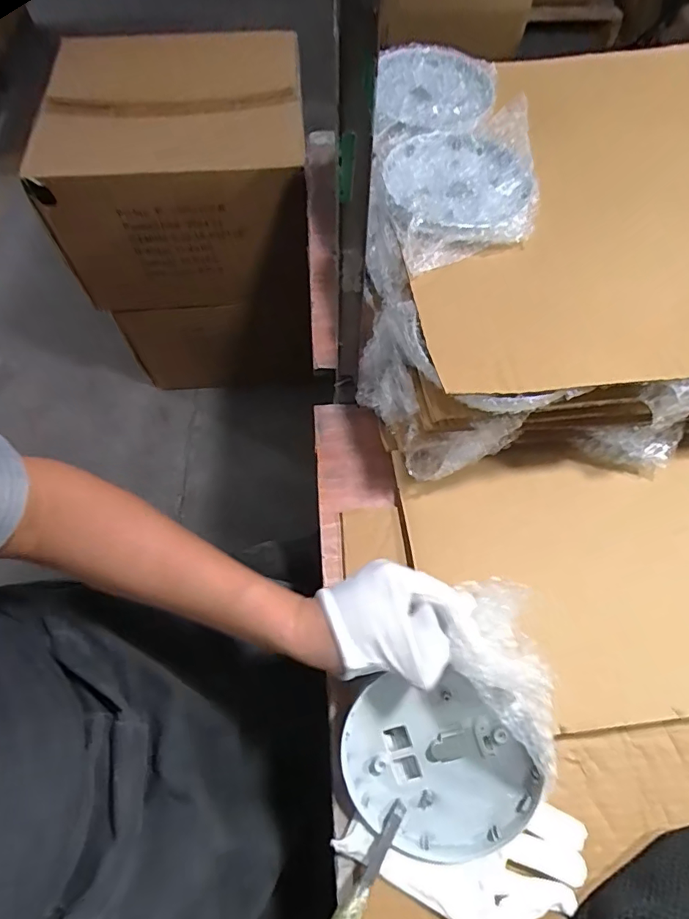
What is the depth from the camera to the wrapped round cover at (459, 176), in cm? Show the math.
Edges: (385, 206), (532, 156)
Physical size across the line of sight ≈ 14.1 cm
Apparent size = √((532 - 385)² + (206 - 156)²) = 155 px
Focal length ≈ 500 px
Distance = focal length · physical size / apparent size = 500 · 14.1 / 155 = 45.5 cm
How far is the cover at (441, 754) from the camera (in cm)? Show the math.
Edges: (341, 775), (541, 775)
Physical size across the line of sight ≈ 14.1 cm
Apparent size = 541 - 341 = 200 px
Distance = focal length · physical size / apparent size = 500 · 14.1 / 200 = 35.2 cm
